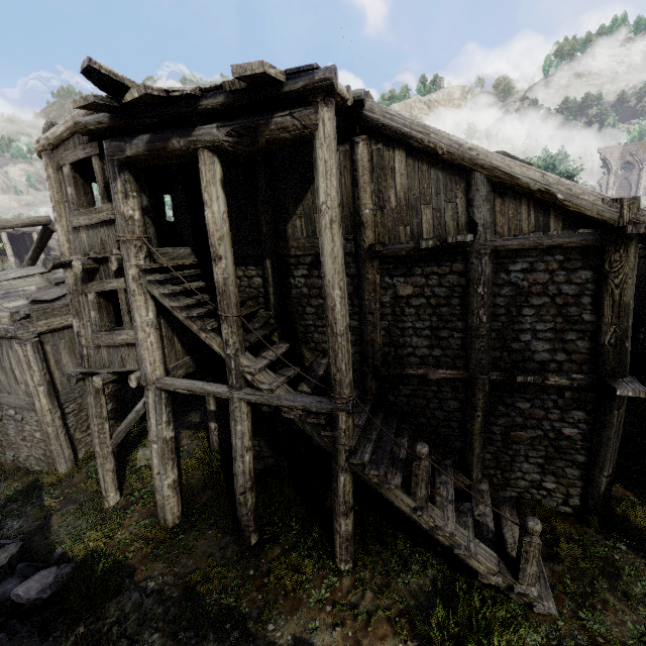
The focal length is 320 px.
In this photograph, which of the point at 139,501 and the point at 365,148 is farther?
the point at 139,501

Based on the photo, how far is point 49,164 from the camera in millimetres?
7301

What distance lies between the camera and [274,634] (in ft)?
19.7

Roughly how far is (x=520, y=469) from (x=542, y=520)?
115 centimetres

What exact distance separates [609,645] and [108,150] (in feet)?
41.0

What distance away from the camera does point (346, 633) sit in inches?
232

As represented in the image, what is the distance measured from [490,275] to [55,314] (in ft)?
43.7

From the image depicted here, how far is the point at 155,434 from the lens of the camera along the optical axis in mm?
7824

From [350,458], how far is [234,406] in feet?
8.68

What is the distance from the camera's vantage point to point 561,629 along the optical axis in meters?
5.52

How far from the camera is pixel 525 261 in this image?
21.6 feet

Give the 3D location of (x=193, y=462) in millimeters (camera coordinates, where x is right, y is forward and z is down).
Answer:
(-4210, 10484, 4538)

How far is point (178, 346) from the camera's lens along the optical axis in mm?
8211

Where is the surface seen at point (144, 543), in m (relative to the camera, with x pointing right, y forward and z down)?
(-4.43, 8.03, 5.48)

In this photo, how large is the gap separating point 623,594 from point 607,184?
244 ft

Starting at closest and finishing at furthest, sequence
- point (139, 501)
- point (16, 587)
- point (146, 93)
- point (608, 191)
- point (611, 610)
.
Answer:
point (146, 93)
point (611, 610)
point (16, 587)
point (139, 501)
point (608, 191)

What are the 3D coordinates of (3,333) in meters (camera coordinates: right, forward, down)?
(-10.01, 10.12, 0.33)

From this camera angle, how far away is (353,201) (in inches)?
291

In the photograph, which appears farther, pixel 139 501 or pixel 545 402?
pixel 139 501

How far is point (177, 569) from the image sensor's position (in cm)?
740

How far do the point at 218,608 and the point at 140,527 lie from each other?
3302 mm

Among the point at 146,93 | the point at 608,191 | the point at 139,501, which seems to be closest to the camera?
the point at 146,93
